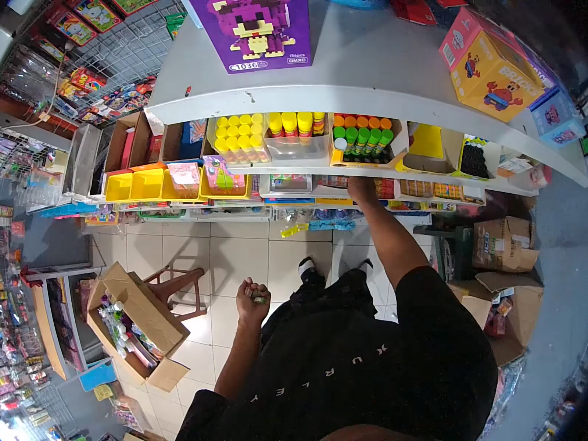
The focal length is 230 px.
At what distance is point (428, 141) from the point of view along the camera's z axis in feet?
1.346

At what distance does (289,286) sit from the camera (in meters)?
1.336

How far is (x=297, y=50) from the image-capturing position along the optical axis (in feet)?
0.491

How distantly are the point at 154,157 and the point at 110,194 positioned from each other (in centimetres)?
25.3

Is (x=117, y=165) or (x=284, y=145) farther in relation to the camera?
(x=117, y=165)

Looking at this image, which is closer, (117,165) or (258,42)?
(258,42)

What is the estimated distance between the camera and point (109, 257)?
4.942 feet

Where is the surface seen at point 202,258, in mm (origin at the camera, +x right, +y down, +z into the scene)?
(-609, 257, 1416)

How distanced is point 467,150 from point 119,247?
86.70 inches

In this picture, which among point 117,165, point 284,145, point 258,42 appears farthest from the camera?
point 117,165

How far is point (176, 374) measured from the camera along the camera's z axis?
0.716m

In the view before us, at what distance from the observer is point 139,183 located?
741 mm

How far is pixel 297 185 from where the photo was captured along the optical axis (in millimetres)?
688

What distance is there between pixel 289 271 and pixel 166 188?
91.4 centimetres

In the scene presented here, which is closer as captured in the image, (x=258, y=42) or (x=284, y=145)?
(x=258, y=42)

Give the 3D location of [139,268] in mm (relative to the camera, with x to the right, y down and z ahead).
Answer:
(-1219, 381, 1457)

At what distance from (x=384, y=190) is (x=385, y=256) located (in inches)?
12.83

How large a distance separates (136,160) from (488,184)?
3.822 feet

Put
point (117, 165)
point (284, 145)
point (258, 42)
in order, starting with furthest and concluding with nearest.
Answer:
point (117, 165), point (284, 145), point (258, 42)

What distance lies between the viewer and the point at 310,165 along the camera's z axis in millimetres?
424

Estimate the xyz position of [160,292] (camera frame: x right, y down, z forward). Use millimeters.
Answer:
(-708, 385, 1017)

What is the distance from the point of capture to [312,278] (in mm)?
1346

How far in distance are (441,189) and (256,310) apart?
0.727 meters
